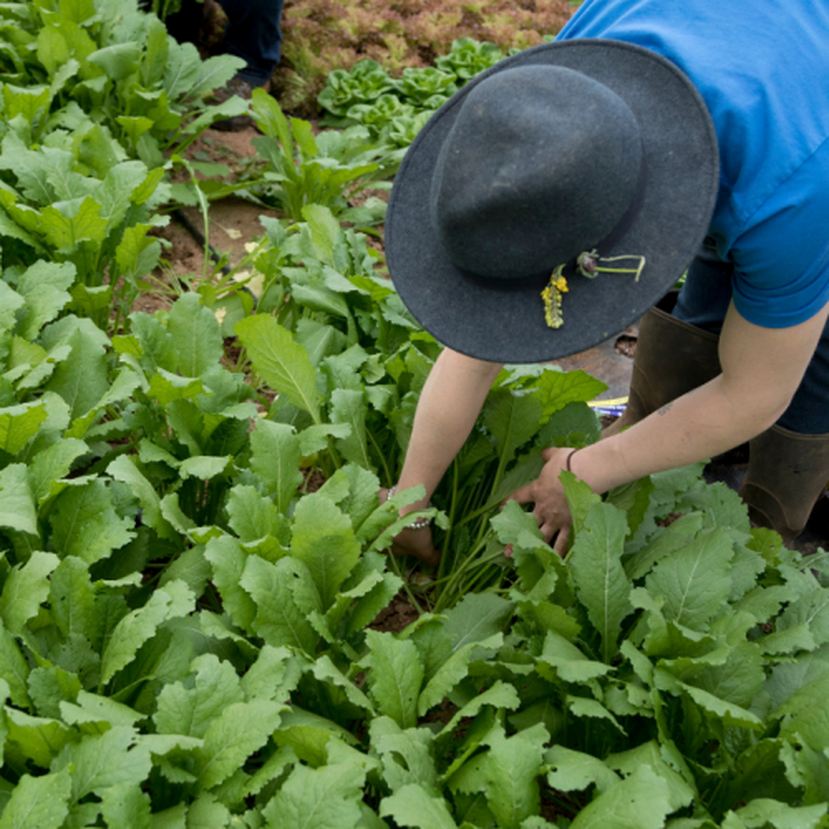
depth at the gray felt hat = 1.23 meters
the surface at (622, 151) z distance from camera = 1.24 meters
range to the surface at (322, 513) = 1.61 meters
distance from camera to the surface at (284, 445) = 1.73 meters
